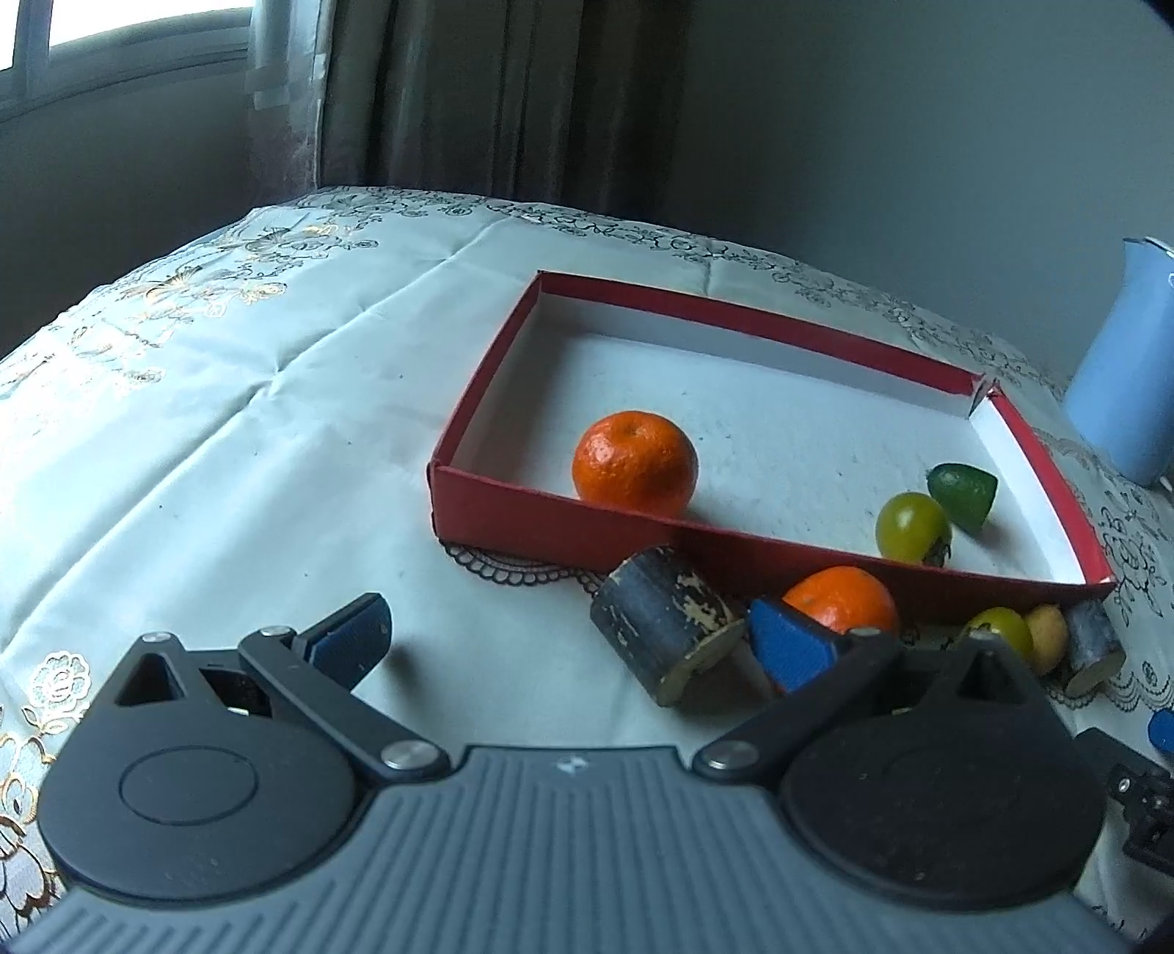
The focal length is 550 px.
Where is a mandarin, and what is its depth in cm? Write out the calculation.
Location: (633, 459)
Endpoints: (575, 449), (697, 472)
Span in the image = sqrt((697 - 575)**2 + (472 - 449)**2) = 124 px
Actual span ~ 4.3 cm
Depth = focal length * actual span / span in the image = 550 * 4.3 / 124 = 19.1 cm
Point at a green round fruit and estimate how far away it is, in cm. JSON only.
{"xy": [1000, 621], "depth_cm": 14.5}
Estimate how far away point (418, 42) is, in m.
0.530
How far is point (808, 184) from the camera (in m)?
0.966
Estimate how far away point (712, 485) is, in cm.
22.6
